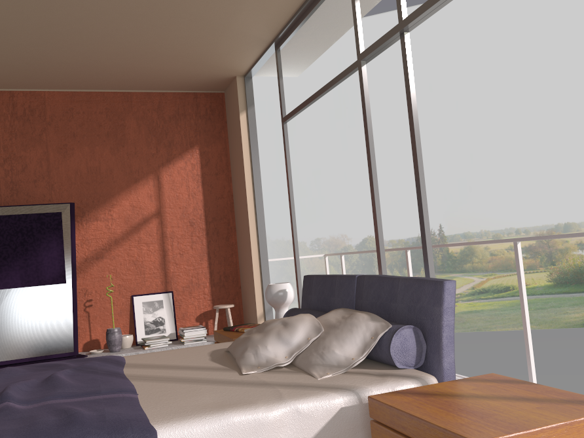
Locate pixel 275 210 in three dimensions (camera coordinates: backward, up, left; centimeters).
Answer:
(-2446, 36, 71)

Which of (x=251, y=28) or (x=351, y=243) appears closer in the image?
(x=251, y=28)

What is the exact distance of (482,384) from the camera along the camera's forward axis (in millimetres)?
2157

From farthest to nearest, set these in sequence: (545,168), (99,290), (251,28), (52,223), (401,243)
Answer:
(401,243) > (545,168) > (99,290) > (52,223) > (251,28)

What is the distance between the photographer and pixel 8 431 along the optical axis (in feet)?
6.30

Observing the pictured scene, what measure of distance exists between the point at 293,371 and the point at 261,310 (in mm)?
3701

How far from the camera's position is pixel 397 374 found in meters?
2.43

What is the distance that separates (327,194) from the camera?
23.7m

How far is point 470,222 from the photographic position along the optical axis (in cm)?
2183

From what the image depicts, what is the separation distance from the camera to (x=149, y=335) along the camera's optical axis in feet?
21.0

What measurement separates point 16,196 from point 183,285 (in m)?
2.03

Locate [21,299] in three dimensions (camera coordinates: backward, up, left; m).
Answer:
(-5.66, -0.79, 2.66)

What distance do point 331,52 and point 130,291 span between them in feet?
63.3

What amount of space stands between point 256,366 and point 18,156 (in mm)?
4596

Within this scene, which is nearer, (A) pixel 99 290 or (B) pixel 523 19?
(A) pixel 99 290

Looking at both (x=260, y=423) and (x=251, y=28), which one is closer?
(x=260, y=423)

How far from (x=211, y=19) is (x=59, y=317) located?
10.6ft

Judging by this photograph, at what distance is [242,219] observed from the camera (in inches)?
261

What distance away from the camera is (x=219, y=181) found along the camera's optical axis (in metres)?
6.91

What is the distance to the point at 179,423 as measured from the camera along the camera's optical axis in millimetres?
2014

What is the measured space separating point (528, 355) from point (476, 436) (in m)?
2.37

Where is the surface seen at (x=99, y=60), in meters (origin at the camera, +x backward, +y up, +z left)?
(-5.63, 1.54, 1.88)

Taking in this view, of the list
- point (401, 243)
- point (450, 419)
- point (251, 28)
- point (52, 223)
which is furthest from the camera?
point (401, 243)
